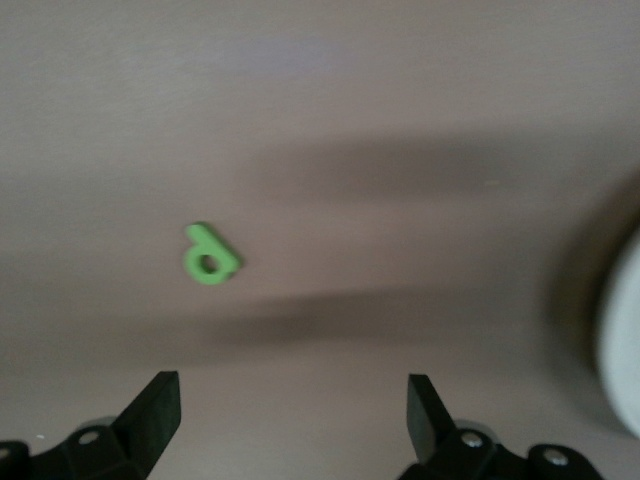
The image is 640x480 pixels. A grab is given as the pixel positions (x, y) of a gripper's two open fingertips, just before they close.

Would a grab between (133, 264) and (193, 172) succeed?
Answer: No

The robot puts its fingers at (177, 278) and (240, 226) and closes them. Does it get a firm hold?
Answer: Yes

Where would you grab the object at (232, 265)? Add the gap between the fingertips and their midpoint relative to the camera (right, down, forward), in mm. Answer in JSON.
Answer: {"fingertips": [[178, 277], [236, 225]], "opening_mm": 46, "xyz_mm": [-63, 6, 210]}

